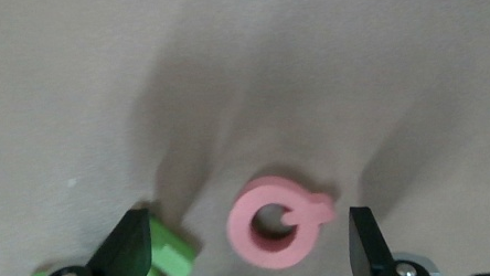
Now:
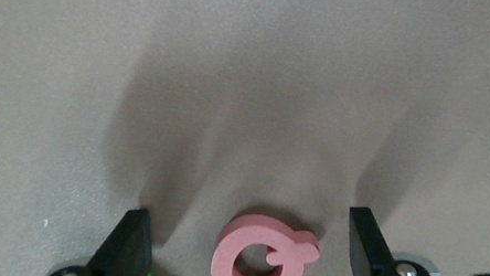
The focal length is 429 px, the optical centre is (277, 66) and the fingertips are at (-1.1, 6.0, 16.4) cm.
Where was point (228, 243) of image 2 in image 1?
[245, 203]
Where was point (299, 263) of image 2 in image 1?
[315, 223]
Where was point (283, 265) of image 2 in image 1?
[299, 225]
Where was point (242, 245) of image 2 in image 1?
[258, 205]
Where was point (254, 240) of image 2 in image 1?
[270, 200]
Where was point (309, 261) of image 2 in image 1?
[325, 221]
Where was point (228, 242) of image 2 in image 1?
[245, 201]
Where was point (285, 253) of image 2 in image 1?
[301, 213]
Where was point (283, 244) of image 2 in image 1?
[299, 204]
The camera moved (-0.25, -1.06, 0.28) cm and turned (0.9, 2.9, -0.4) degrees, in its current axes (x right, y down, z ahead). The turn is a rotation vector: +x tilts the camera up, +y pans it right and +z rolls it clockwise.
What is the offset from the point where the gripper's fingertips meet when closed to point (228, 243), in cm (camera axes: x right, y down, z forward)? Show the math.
Match in image 1: (245, 203)
Lens distortion: small
With the camera's turn undone = (245, 203) rotated by (-0.9, -2.9, 0.4) degrees = (222, 211)
Shift in y = 211 - 243 = -32 px
Pixels from centre = 211 - 66 = 145 px
Depth = (focal length × move down - pixels from centre × move ahead) / shift = (429 × (-1.06) - 145 × 0.28) / (-32) = (-454.74 - 40.6) / (-32) = -495.34 / (-32) = 15.5 cm
Right of the camera = (x - centre x) × depth / focal length = (228 - 277) × 15.5 / 429 = -1.8 cm
Down from the camera = (y - centre y) × depth / focal length = (243 - 66) × 15.5 / 429 = 6.4 cm
Offset = (right, down, depth) - fingertips = (-1.8, 6.4, 15.5) - (-1.1, 6.0, 16.4) = (-0.7, 0.4, -0.9) cm
Between the fingers? yes
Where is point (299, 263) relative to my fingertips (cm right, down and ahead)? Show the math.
Match in image 1: (315, 223)
Lens distortion: small
With the camera's turn undone = (315, 223) rotated by (-0.9, -2.9, 0.4) degrees = (292, 230)
Shift in y = 230 - 263 = -33 px
Pixels from centre = 230 - 66 = 164 px
Depth = (focal length × move down - pixels from centre × move ahead) / shift = (429 × (-1.06) - 164 × 0.28) / (-33) = (-454.74 - 45.92) / (-33) = -500.66 / (-33) = 15.2 cm
Right of the camera = (x - centre x) × depth / focal length = (299 - 277) × 15.2 / 429 = 0.8 cm
Down from the camera = (y - centre y) × depth / focal length = (263 - 66) × 15.2 / 429 = 7.0 cm
Offset = (right, down, depth) - fingertips = (0.8, 7.0, 15.2) - (-1.1, 6.0, 16.4) = (1.9, 1.0, -1.2) cm
Between the fingers? yes
